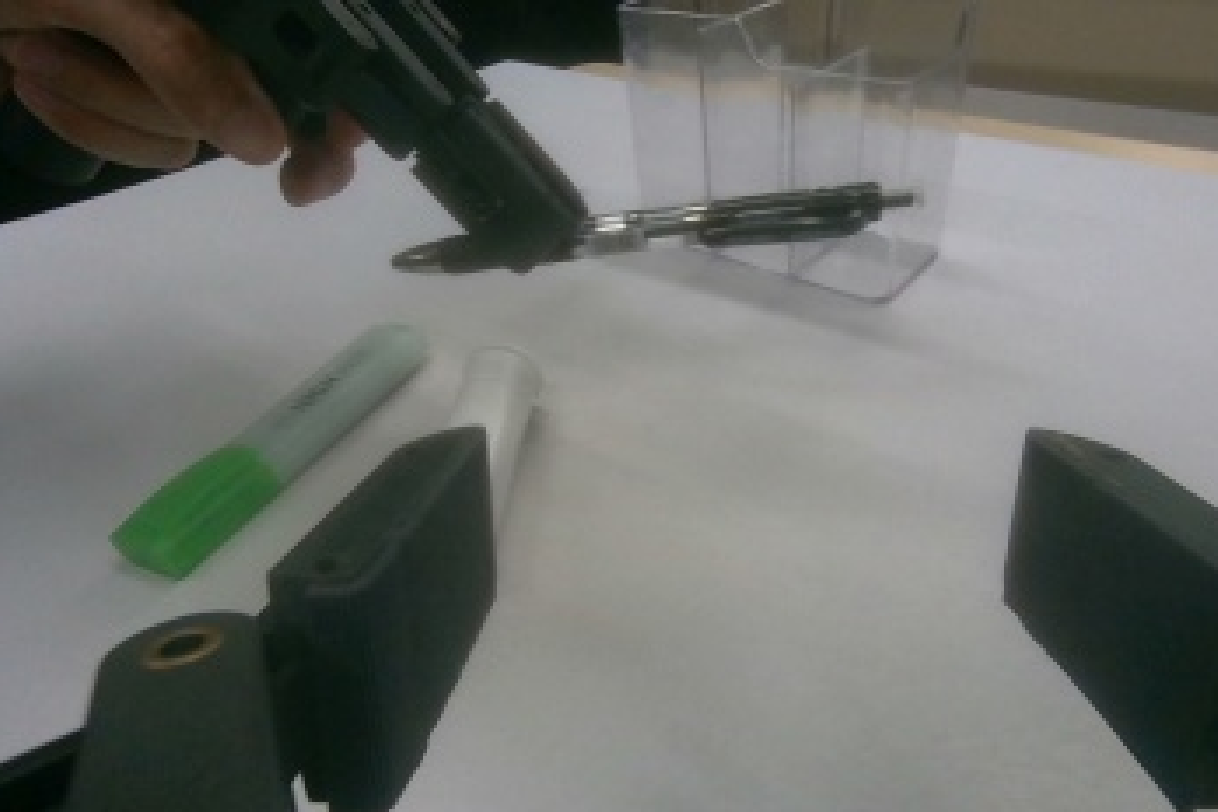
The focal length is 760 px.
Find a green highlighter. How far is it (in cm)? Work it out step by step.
Pixel: (271, 449)
Opposite edges: (137, 565), (407, 326)
Size in the image = √((407 - 137)² + (565 - 326)²) = 361 px
Actual size ≈ 11.7 cm
Distance = focal length × actual size / size in the image = 760 × 11.7 / 361 = 24.6 cm
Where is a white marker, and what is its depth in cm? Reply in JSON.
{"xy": [498, 407], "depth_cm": 23.2}
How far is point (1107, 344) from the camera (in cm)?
27.3
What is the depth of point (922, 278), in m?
0.320
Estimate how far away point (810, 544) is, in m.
0.210
